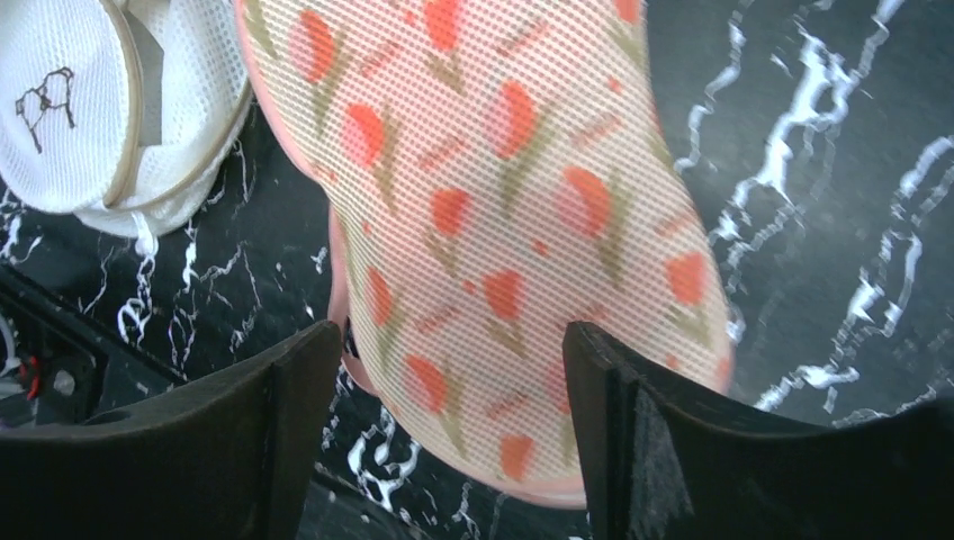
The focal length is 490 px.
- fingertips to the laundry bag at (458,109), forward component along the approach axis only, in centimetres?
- The laundry bag at (458,109): 10.0 cm.
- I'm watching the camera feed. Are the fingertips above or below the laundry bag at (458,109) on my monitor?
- In the image, the fingertips are below the laundry bag at (458,109).
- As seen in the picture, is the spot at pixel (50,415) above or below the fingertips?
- In the picture, the spot at pixel (50,415) is below the fingertips.
